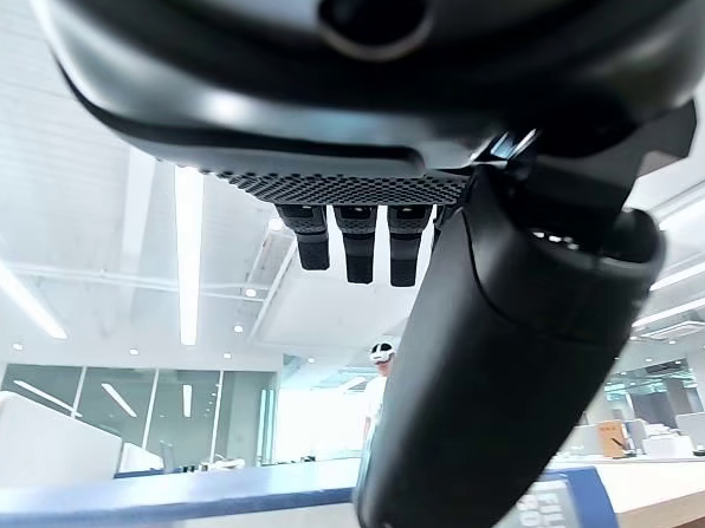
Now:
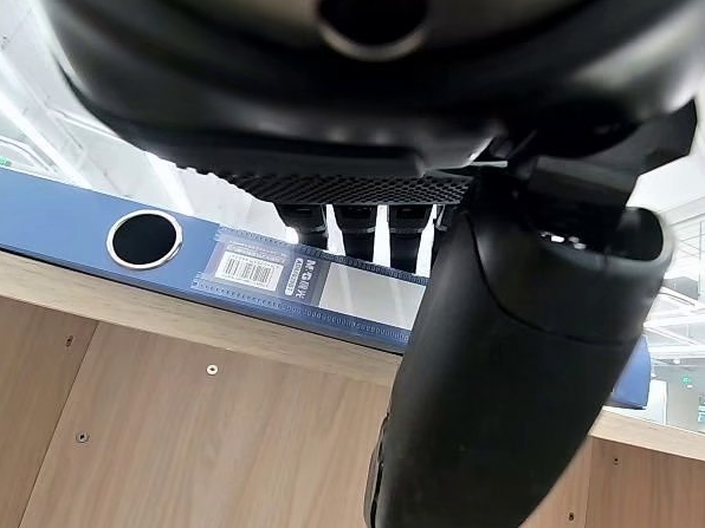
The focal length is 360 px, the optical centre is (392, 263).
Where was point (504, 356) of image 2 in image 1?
on the gripper
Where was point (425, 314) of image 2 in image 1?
on the gripper
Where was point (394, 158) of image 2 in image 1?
on the gripper
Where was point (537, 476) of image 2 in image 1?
on the gripper
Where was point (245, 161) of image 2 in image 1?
on the gripper
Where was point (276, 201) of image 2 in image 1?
on the gripper
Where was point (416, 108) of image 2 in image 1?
on the gripper
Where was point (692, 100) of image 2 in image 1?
on the gripper
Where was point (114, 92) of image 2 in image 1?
on the gripper
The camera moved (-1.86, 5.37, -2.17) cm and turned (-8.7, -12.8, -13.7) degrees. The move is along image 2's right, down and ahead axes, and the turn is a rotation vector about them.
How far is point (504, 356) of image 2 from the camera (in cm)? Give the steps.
In image 1: it moves with the camera, so can't triangulate
Depth ≈ 6.2 cm
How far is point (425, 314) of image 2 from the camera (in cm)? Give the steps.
In image 1: it moves with the camera, so can't triangulate
Depth ≈ 7.5 cm
